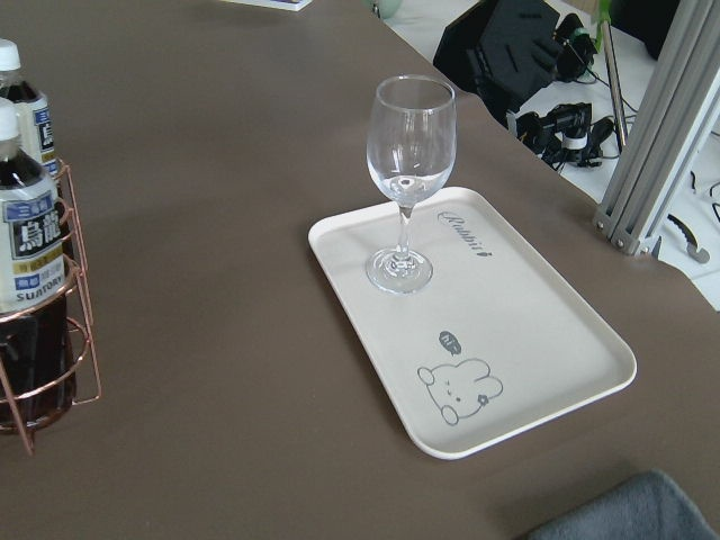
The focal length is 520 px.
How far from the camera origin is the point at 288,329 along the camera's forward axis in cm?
48.9

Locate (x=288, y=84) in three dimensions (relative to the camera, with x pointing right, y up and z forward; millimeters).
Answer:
(-118, 298, 845)

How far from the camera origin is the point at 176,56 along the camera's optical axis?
3.059 ft

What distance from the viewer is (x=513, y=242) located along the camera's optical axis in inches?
22.24

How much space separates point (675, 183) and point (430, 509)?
1.263 ft

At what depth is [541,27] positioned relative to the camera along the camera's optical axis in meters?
0.953

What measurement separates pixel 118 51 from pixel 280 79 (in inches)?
13.38

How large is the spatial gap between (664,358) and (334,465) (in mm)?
302

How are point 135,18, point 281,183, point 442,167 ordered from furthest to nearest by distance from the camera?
point 135,18
point 281,183
point 442,167

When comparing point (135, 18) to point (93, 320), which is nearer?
point (93, 320)

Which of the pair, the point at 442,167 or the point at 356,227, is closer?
the point at 442,167

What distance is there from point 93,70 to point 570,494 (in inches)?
37.62

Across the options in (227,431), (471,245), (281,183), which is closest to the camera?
(227,431)

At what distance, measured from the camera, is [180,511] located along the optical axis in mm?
371

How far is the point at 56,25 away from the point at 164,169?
2.115ft

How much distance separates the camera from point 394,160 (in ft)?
1.441

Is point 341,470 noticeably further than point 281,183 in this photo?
No

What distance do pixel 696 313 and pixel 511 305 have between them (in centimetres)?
17.5

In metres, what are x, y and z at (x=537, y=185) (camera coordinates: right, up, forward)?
(0.215, 0.102, 0.637)

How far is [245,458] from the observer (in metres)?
0.399

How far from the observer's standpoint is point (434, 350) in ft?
1.529

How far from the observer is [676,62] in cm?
46.4

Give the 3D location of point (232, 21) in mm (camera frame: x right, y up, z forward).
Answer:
(-260, 497, 1047)
